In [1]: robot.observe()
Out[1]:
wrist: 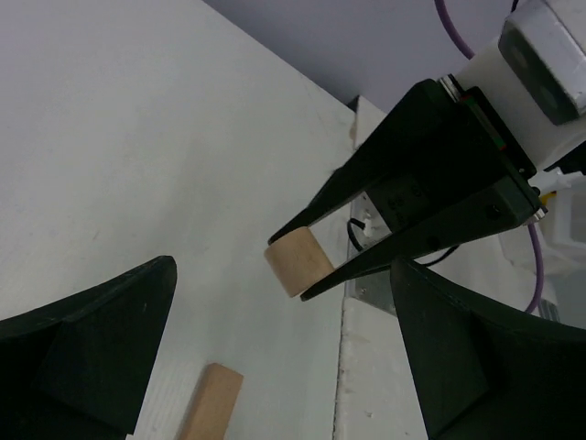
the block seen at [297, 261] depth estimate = 8 inches.
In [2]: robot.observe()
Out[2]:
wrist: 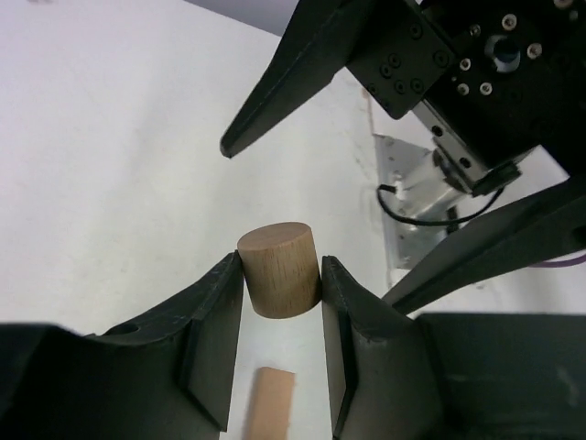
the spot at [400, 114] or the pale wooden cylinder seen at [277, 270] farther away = The spot at [400, 114].
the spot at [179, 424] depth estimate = 3 inches.
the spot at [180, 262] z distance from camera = 13 inches.
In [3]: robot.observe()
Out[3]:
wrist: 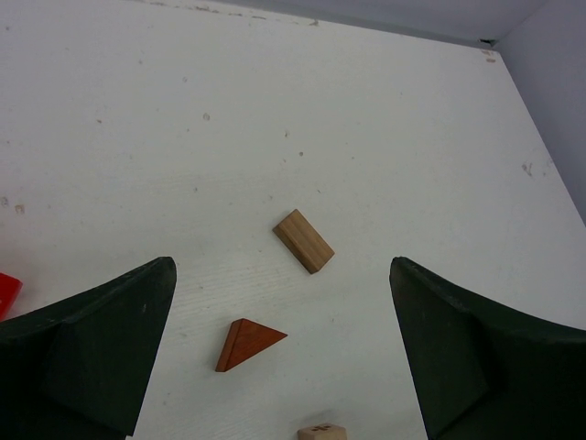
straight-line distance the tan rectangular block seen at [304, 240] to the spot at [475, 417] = 11 inches.
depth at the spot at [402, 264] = 5 inches.
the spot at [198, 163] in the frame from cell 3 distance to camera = 14 inches.
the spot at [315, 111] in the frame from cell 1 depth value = 23 inches.
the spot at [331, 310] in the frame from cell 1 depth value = 17 inches.
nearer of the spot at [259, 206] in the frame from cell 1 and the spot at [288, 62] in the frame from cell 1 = The spot at [259, 206] in the frame from cell 1.
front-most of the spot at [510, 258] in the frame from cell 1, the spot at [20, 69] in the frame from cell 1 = The spot at [20, 69] in the frame from cell 1.
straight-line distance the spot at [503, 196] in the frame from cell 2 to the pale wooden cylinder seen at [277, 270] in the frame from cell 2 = 21 inches.
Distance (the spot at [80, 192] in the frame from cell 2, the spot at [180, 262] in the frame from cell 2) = 5 inches.
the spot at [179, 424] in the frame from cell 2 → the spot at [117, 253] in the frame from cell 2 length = 11 inches.
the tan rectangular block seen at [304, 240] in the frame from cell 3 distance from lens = 14 inches.
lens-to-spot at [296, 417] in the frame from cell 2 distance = 12 inches.
